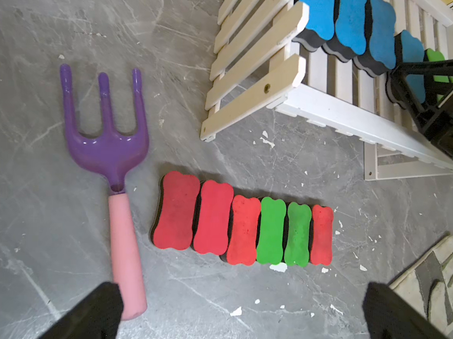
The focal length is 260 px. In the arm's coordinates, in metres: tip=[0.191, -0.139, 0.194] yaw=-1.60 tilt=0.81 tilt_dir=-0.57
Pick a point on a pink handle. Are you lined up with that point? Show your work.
Pink handle: pixel (127, 259)
Where the gripper would land if it went straight down: (147, 239)
Gap right in the picture ~ -0.020 m
Gap up in the picture ~ -0.013 m
Picture right, in the arm's axes = (cos(yaw), sin(yaw)) = (cos(-1.60), sin(-1.60)) = (-0.029, -1.000)
Picture up, in the arm's axes = (-sin(yaw), cos(yaw)) = (1.000, -0.029)
Move = gap right * picture right + gap up * picture up = -0.020 * (-0.029, -1.000) + (-0.013) * (1.000, -0.029) = (-0.012, 0.020) m
New position = tip + move = (0.191, -0.139) + (-0.012, 0.020) = (0.179, -0.119) m
Distance to move = sqrt((-0.012)**2 + 0.020**2) = 0.023 m
Lined up (within 0.02 m)? 0.023 >= 0.02, so no
